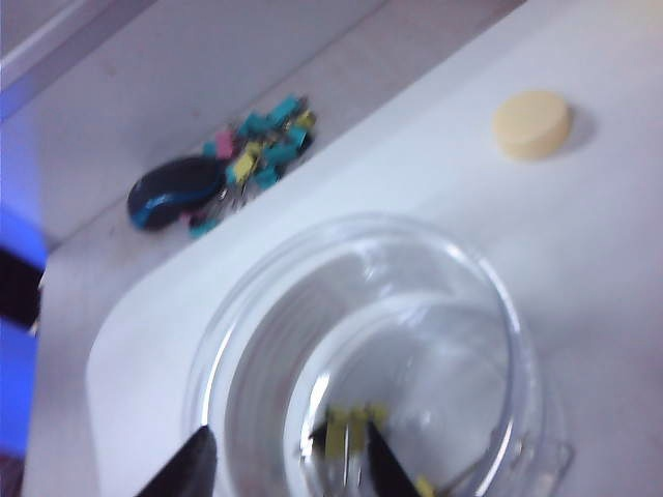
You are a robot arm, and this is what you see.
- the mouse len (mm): 98
